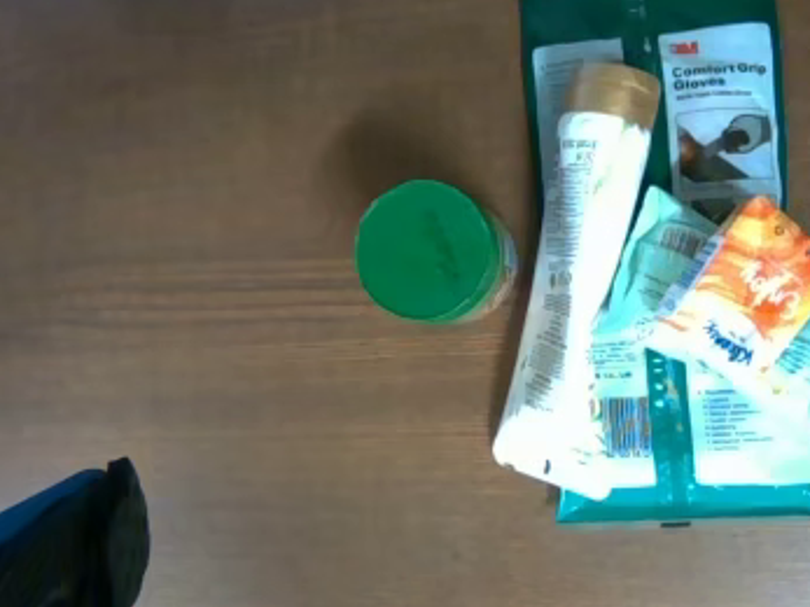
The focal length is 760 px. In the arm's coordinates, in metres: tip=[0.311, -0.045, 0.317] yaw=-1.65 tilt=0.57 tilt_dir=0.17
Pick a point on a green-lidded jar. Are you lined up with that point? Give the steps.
Green-lidded jar: at (433, 246)
Spot straight below the gripper: (596, 383)
Gap right in the picture ≈ -0.072 m
Gap up in the picture ≈ 0.064 m
Picture right, in the arm's axes = (cos(yaw), sin(yaw)) = (cos(-1.65), sin(-1.65)) = (-0.079, -0.997)
Picture up, in the arm's axes = (-sin(yaw), cos(yaw)) = (0.997, -0.079)
Move = gap right × picture right + gap up × picture up = -0.072 × (-0.079, -0.997) + 0.064 × (0.997, -0.079) = (0.069, 0.067) m
Target = tip + move = (0.311, -0.045) + (0.069, 0.067) = (0.380, 0.022) m
Distance to move = √(0.069² + 0.067²) = 0.096 m
Lined up (within 0.02 m)? 0.096 ≥ 0.02, so no
